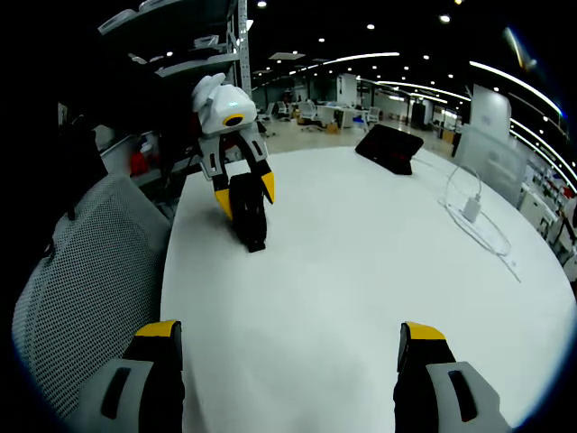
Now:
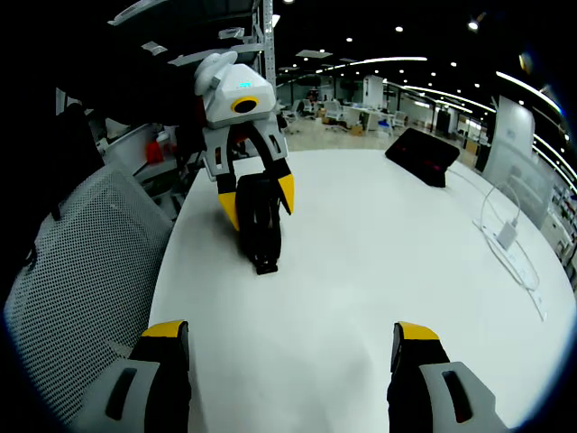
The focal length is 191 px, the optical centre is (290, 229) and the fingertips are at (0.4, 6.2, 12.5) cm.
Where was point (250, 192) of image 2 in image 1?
[239, 188]
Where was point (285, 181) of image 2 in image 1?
[267, 178]
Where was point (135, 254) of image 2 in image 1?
[139, 252]
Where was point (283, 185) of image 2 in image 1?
[265, 181]
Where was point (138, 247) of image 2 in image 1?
[140, 246]
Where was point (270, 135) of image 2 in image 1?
[253, 141]
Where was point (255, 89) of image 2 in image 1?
[242, 108]
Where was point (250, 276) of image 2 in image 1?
[243, 256]
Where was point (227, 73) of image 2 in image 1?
[218, 94]
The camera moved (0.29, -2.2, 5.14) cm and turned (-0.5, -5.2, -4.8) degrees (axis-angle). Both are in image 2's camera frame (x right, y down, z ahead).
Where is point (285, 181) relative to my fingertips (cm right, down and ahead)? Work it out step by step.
Same point in image 1: (267, 178)
Lens distortion: small
With the camera's turn undone = (267, 178) rotated by (0.5, 5.2, 4.8) degrees = (289, 175)
Disparity in y = 175 − 181 = -6 px, too small to triangulate
Depth by eye ≈ 22.9 cm
Right of the camera = (x − centre x) × depth / focal length = (285 − 290) × 22.9 / 191 = -0.6 cm
Down from the camera = (y − centre y) × depth / focal length = (181 − 229) × 22.9 / 191 = -5.8 cm
From the fingertips = (right, down, depth) − fingertips = (-0.6, -5.8, 22.9) − (0.4, 6.2, 12.5) = (-1.0, -12.0, 10.4) cm
Would the fingertips close on that exact spot? no
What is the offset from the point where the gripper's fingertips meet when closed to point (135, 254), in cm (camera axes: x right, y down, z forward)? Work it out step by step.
Same point in image 1: (139, 252)
Lens distortion: too large to triangulate
Depth by eye ≈ 21.5 cm
Right of the camera ≈ -23.0 cm
Down from the camera ≈ 3.7 cm
From the fingertips = (right, down, depth) − fingertips = (-23.0, 3.7, 21.5) − (0.4, 6.2, 12.5) = (-23.4, -2.5, 9.0) cm
Would the fingertips close on that exact spot? no
